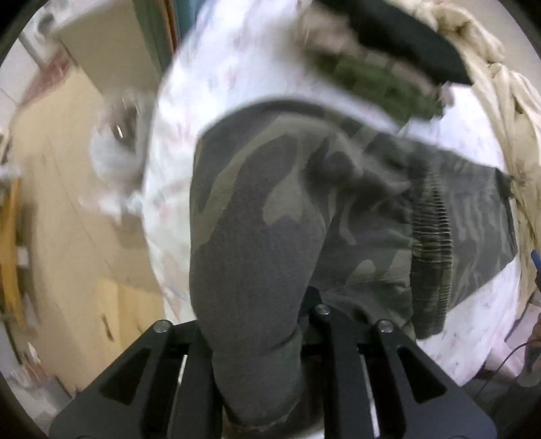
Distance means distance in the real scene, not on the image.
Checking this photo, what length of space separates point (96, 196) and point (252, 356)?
0.769m

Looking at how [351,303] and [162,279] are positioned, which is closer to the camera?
[351,303]

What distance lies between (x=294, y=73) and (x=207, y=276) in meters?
0.274

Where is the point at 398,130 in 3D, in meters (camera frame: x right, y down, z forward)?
(0.190, -0.130, 0.251)

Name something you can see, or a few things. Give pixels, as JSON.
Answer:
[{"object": "camouflage pants", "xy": [270, 236]}]

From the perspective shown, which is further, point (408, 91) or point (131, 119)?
point (131, 119)

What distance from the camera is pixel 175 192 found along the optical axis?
185 millimetres

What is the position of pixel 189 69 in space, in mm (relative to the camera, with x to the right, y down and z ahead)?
(-103, -184, 196)

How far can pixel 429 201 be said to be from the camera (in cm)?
14.9

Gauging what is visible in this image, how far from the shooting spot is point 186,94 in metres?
0.195

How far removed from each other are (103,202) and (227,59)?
2.028 feet

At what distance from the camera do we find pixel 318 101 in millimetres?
230

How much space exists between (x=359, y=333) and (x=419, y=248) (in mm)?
127

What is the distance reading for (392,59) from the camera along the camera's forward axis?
18.4 centimetres

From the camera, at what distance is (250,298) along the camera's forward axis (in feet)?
0.194

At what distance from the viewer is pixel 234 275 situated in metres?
0.062

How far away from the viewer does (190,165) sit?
0.189 m

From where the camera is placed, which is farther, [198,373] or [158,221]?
[158,221]
